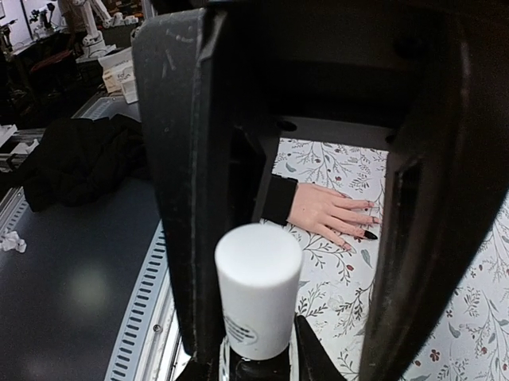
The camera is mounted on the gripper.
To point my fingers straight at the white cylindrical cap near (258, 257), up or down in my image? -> Up
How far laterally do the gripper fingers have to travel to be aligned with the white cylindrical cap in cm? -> Left by 0.1 cm
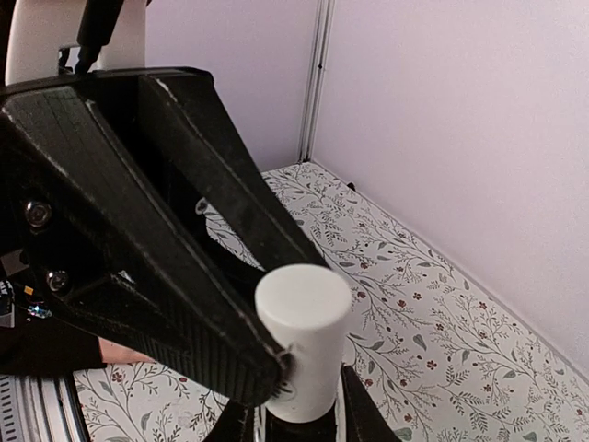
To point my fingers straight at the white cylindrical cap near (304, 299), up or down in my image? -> Up
